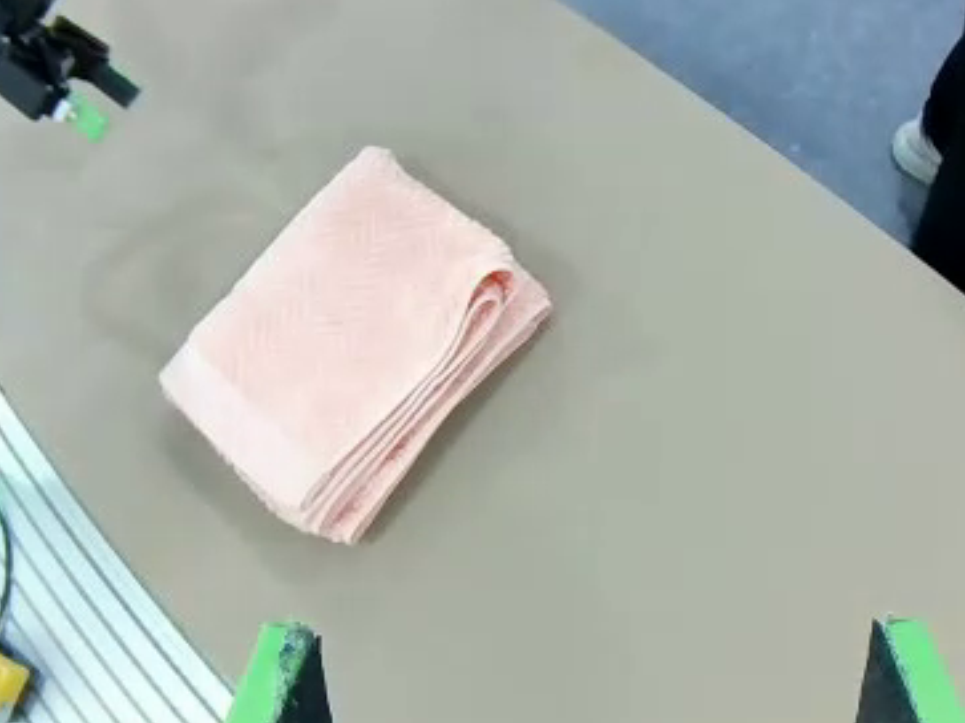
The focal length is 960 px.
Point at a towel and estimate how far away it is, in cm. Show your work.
Position in the image: (357, 341)
Endpoints: (240, 476), (464, 214)
Size in pixels = √((464 − 240)² + (476 − 214)²) = 345 px
True size ≈ 25.2 cm
Distance from the camera = focal length × true size ÷ size in pixels = 960 × 25.2 ÷ 345 = 70.1 cm
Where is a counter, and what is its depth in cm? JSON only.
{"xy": [766, 458], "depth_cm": 68.7}
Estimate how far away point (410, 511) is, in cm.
71.2
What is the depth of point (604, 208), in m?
0.753
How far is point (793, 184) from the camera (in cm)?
73.9
